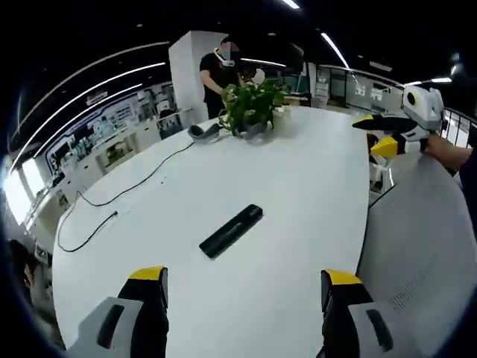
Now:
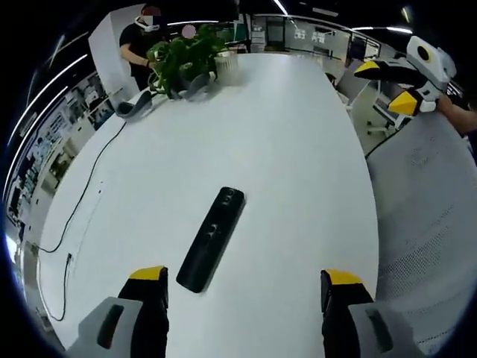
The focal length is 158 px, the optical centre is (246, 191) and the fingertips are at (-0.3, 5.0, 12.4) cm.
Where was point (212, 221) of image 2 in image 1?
[237, 220]
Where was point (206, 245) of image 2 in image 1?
[227, 232]
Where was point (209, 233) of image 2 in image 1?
[232, 226]
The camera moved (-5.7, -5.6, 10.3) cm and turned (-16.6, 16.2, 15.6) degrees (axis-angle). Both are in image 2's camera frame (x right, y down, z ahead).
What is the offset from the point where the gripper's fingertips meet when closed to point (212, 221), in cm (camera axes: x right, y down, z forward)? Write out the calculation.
Match in image 1: (237, 220)
Lens distortion: small
Without the rotation = (237, 220) rotated by (16.6, -16.2, -15.6) degrees = (193, 182)
Parallax in y = 182 - 221 = -39 px
Pixels from centre = 182 - 191 = -9 px
Depth = (focal length × move down - pixels from centre × move ahead) / parallax = (158 × (-5.6) - (-9) × 10.3) / (-39) = (-884.8 - (-92.7)) / (-39) = -792.1 / (-39) = 20.3 cm
Right of the camera ≈ -4.5 cm
Down from the camera ≈ 4.0 cm
Offset = (right, down, depth) - fingertips = (-4.5, 4.0, 20.3) - (-0.3, 5.0, 12.4) = (-4.2, -1.0, 7.9) cm
Between the fingers? no
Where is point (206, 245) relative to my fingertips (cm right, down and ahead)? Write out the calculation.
Match in image 1: (227, 232)
Lens distortion: small
Without the rotation = (227, 232) rotated by (16.6, -16.2, -15.6) degrees = (187, 197)
Parallax in y = 197 - 245 = -48 px
Pixels from centre = 197 - 191 = 6 px
Depth = (focal length × move down - pixels from centre × move ahead) / parallax = (158 × (-5.6) - 6 × 10.3) / (-48) = (-884.8 - 61.8) / (-48) = -946.6 / (-48) = 19.7 cm
Right of the camera ≈ -5.3 cm
Down from the camera ≈ 7.2 cm
Offset = (right, down, depth) - fingertips = (-5.3, 7.2, 19.7) - (-0.3, 5.0, 12.4) = (-5.0, 2.2, 7.3) cm
Between the fingers? no
